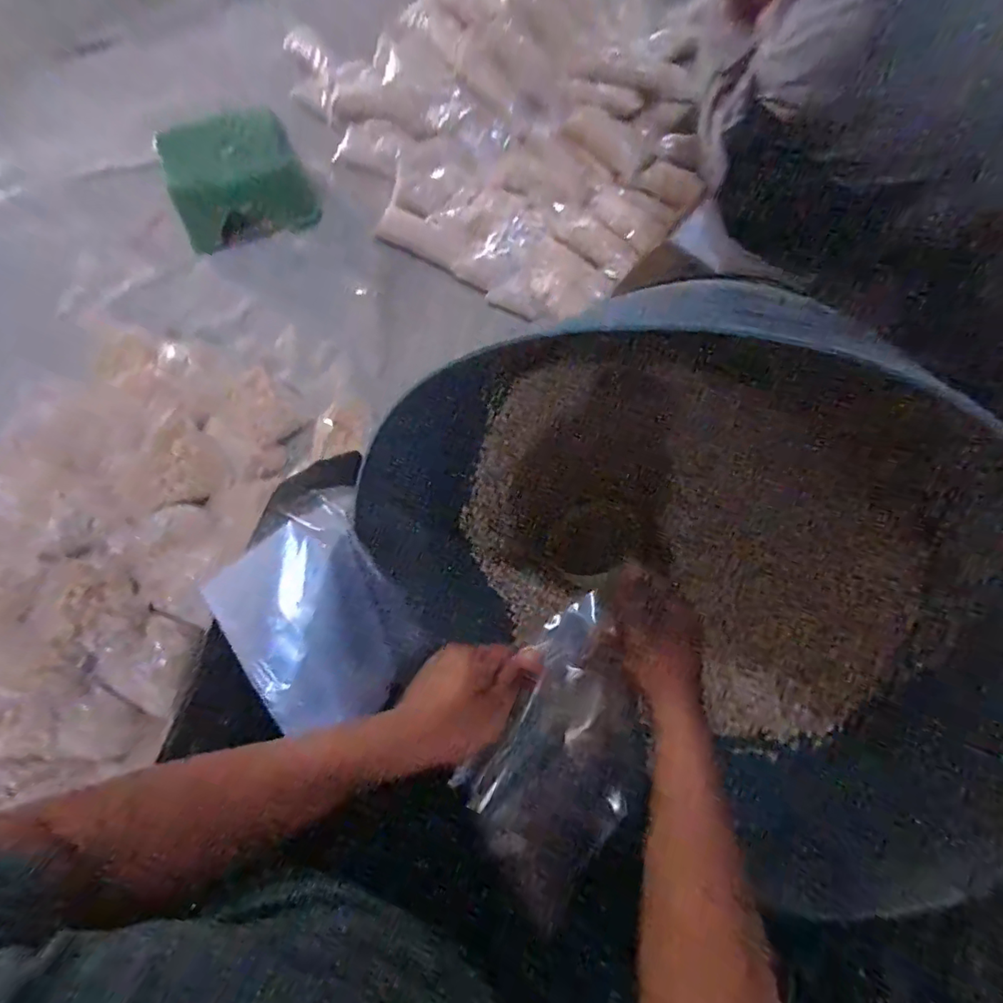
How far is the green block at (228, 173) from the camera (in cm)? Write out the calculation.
Edge pixels: (169, 197), (299, 160)
True span ≈ 28.7 cm
Span in pixels = √((299 − 169)² + (197 − 160)²) = 135 px
Focal length ≈ 520 px
Distance from the camera = focal length × true span / span in pixels = 520 × 28.7 / 135 = 110.5 cm
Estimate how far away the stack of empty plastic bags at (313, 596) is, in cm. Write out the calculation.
Edge pixels: (287, 515), (382, 709)
True span ≈ 20.5 cm
Span in pixels = √((382 − 287)² + (709 − 515)²) = 216 px
Distance from the camera = focal length × true span / span in pixels = 520 × 20.5 / 216 = 49.4 cm
